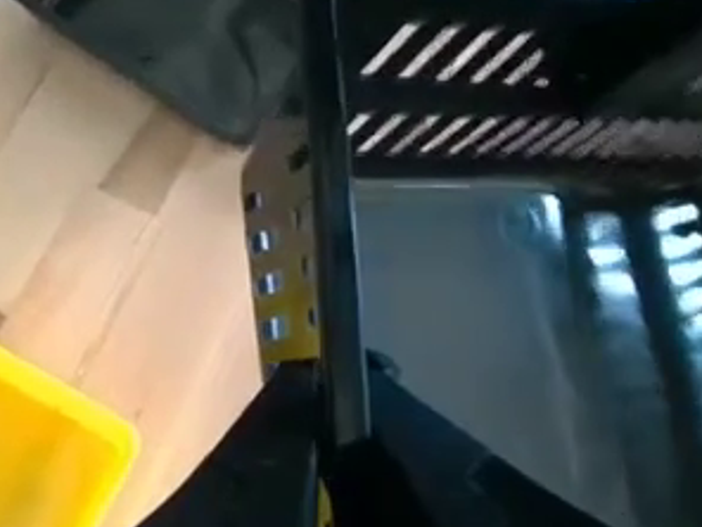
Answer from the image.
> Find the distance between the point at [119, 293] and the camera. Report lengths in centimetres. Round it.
33
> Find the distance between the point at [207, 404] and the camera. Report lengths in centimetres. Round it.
33
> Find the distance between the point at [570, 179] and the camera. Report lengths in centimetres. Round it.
19
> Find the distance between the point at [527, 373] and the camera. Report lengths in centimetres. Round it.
17
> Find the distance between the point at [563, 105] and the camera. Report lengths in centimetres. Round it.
16
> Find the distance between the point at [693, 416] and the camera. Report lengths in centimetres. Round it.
19
